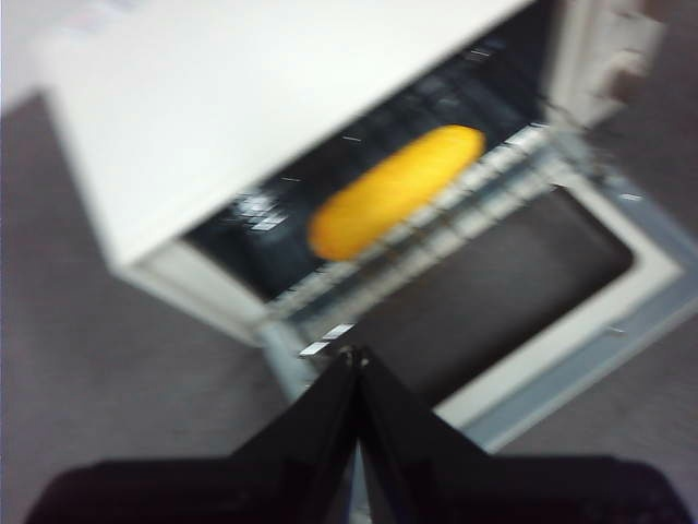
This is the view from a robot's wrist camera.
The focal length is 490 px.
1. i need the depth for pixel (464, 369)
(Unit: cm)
38.1
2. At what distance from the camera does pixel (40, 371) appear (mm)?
483
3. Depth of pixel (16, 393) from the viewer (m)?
0.480
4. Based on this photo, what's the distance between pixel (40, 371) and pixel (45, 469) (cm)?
9.5
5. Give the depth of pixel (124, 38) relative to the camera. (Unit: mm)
317
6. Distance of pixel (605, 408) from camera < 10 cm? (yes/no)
no
